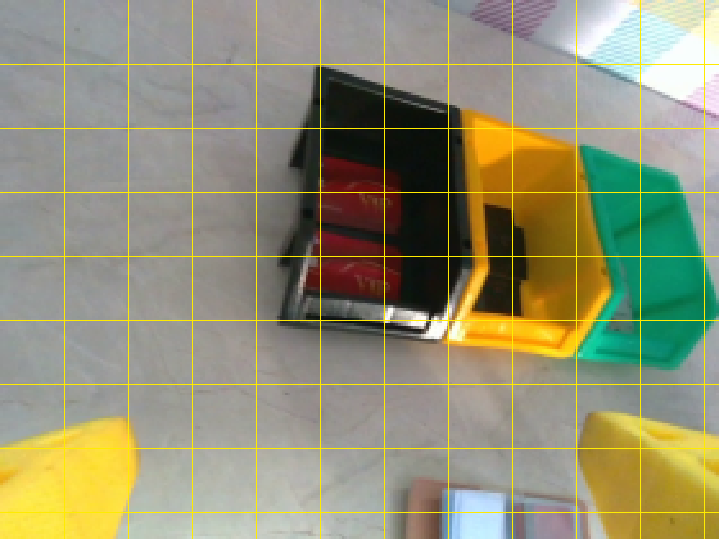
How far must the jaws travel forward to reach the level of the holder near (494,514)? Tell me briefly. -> Roughly 131 millimetres.
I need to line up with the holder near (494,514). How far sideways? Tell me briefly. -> Should be 98 millimetres right.
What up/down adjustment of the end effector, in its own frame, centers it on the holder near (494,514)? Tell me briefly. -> Should be 214 millimetres down.
